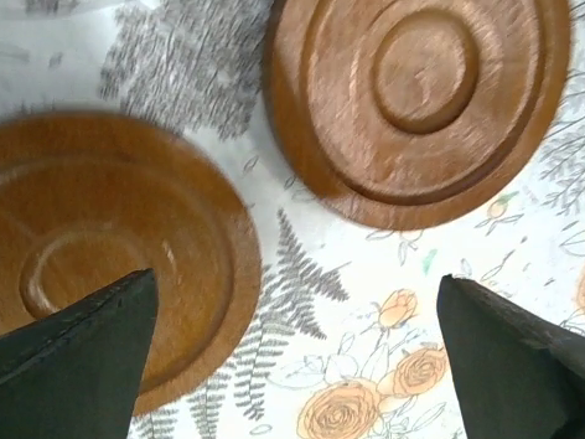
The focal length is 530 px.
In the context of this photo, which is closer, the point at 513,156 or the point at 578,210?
the point at 513,156

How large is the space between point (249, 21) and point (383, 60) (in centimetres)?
4.4

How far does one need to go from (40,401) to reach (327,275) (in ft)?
0.441

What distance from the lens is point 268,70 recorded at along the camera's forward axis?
0.525 feet

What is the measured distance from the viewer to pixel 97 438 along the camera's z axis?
0.105 meters

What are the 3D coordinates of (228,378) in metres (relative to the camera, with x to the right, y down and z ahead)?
(-0.025, 0.063, 0.210)

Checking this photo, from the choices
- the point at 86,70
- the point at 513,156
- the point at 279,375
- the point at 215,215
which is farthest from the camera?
the point at 279,375

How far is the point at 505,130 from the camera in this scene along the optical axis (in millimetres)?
191

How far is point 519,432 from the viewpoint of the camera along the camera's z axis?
99mm

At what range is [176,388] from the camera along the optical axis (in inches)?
7.74

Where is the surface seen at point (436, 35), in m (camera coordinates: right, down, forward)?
(0.047, -0.060, 0.172)

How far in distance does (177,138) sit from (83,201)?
0.034 meters

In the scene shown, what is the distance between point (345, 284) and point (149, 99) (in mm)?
100

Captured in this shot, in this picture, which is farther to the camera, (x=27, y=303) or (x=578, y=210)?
(x=578, y=210)

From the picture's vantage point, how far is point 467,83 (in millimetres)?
182

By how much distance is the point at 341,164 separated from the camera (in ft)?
0.585

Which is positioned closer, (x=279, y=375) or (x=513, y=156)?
(x=513, y=156)

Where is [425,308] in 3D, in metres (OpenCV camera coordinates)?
(0.057, 0.038, 0.226)

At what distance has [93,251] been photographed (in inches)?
6.55

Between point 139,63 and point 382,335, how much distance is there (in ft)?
0.468

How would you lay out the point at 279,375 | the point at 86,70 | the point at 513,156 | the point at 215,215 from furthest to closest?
the point at 279,375 > the point at 513,156 > the point at 215,215 > the point at 86,70

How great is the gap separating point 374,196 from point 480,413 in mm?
86

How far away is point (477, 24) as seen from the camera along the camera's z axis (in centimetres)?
17.3
